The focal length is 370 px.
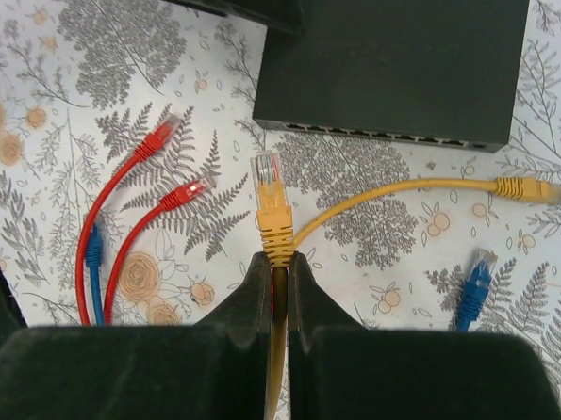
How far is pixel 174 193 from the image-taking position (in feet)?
0.908

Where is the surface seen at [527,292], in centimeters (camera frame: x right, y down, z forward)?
(15.2, 5.1, 22.3)

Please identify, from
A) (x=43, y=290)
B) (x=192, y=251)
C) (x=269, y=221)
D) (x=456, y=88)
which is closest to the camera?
(x=269, y=221)

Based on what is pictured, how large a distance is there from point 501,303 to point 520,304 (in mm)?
11

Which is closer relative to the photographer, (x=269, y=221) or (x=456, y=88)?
(x=269, y=221)

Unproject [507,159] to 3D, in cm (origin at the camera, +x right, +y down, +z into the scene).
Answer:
(14.4, -3.2, 23.1)

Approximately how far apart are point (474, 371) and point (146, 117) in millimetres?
309

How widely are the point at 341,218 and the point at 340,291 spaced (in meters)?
0.050

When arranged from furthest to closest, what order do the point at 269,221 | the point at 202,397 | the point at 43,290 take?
the point at 43,290 > the point at 269,221 > the point at 202,397

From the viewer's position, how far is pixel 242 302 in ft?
0.305

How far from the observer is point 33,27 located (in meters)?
0.338

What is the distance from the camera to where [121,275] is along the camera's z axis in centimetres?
29.5

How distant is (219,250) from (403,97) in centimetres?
16.4

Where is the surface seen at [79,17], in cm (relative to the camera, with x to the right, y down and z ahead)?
(-17.6, -16.9, 32.6)

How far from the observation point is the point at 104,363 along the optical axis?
3.3 cm

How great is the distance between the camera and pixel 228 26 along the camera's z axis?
28.8cm

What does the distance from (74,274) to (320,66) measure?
0.255 m

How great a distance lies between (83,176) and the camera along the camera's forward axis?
31.2cm

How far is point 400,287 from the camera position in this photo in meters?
0.242

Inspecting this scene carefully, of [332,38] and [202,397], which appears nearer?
[202,397]

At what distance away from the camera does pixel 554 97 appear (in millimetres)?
227

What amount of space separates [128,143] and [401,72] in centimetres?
21.4

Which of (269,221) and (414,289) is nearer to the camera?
(269,221)
